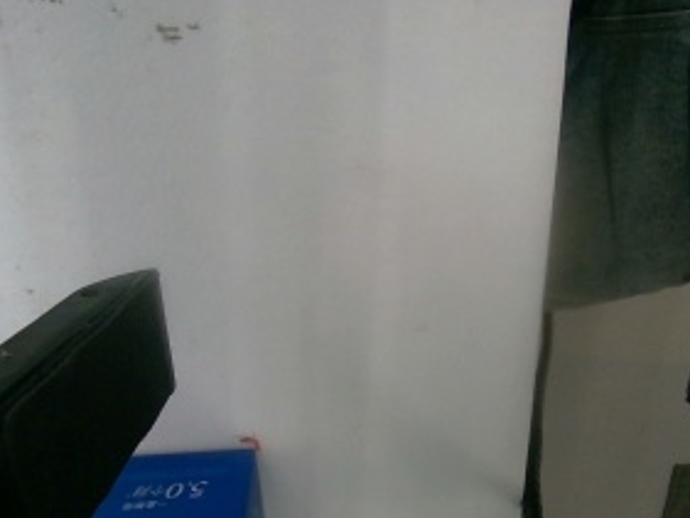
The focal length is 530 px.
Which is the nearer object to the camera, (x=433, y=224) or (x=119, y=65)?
(x=119, y=65)

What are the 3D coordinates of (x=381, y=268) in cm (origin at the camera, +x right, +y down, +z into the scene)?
(1.7, 0.5, 24.5)

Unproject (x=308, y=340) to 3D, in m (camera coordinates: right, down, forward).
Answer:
(-0.017, 0.038, 0.252)

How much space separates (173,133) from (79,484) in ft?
0.581

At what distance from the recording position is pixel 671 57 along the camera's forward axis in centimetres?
33.1

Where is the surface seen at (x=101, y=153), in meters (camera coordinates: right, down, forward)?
(-0.098, -0.043, 0.223)

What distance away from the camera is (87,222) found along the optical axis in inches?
9.08

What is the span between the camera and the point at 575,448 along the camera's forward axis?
1032 millimetres

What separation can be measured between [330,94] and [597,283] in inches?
12.72

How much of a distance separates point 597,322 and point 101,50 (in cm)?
95.0

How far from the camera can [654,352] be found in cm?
98.5

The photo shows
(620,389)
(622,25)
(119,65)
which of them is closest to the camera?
(119,65)

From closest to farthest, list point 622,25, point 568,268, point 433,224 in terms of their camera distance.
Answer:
point 433,224 → point 622,25 → point 568,268

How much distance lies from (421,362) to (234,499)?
10.5 centimetres

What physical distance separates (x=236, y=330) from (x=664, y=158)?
1.035 ft

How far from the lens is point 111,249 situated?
0.235m

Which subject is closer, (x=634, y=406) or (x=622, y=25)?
(x=622, y=25)

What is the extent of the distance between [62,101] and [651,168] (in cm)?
36.5

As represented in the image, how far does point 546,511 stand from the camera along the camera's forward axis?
1.069 meters

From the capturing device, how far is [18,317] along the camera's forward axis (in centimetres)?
24.0

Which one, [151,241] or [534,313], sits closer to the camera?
[151,241]

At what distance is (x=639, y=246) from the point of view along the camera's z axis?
40.8 centimetres

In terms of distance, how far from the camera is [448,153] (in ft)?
0.762
